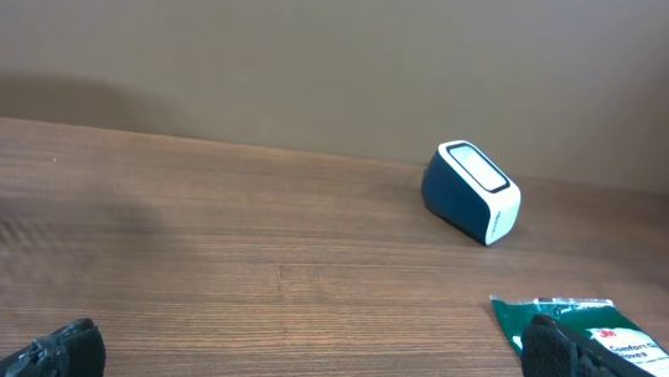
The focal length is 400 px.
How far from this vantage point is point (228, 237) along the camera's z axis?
40.2 centimetres

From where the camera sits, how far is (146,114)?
0.575 meters

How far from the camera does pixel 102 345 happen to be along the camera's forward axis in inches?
3.53

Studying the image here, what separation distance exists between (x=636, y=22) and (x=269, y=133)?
594 millimetres

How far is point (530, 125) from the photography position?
71.1 centimetres

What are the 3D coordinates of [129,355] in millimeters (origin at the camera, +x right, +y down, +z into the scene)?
(-140, 113, 263)

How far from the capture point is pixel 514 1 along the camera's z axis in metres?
0.595

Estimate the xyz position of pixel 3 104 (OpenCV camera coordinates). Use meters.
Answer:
(-0.459, -0.116, 0.529)

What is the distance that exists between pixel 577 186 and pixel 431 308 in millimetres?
564

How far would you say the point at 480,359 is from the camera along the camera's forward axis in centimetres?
33.8

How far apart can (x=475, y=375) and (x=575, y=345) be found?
277 millimetres

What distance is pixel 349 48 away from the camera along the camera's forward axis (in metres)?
0.585

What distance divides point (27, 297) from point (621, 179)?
958 mm

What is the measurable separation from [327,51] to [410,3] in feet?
0.430

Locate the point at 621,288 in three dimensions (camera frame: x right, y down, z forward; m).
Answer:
(0.341, 0.119, 0.491)

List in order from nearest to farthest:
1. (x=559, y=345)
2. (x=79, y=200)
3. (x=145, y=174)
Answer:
(x=559, y=345) → (x=79, y=200) → (x=145, y=174)

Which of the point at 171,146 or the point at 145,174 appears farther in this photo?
the point at 171,146

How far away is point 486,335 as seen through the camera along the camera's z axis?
36.4 cm

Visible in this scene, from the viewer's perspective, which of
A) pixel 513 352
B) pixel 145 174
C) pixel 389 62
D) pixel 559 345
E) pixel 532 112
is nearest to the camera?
pixel 559 345

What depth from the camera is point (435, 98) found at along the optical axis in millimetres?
650

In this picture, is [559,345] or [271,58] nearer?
[559,345]

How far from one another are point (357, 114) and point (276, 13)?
19.2 centimetres

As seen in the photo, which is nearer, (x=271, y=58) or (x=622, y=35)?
(x=271, y=58)
